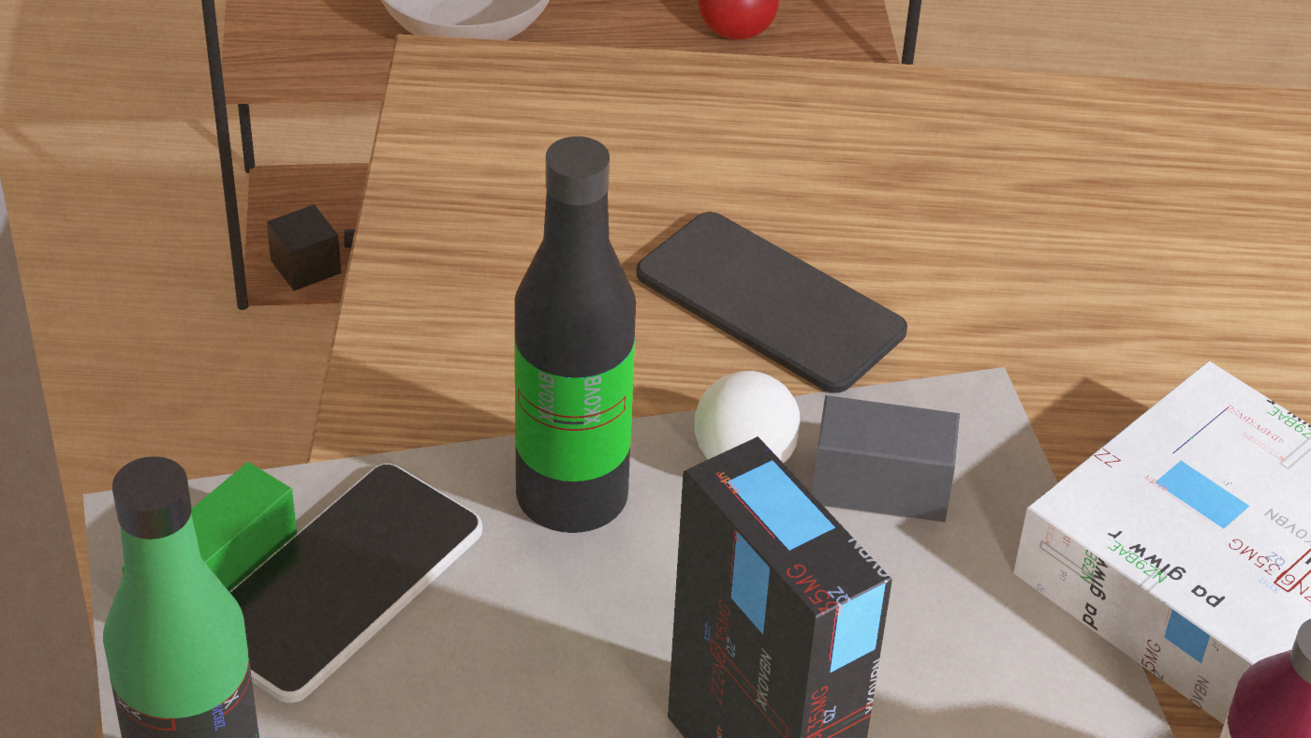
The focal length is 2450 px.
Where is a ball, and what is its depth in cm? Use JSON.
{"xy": [747, 415], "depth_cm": 127.8}
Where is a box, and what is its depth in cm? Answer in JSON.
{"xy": [771, 608], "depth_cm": 105.3}
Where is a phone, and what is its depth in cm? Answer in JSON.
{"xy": [347, 577], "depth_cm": 124.8}
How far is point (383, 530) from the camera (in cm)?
127.1
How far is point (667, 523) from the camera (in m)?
1.292
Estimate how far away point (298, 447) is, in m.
2.334
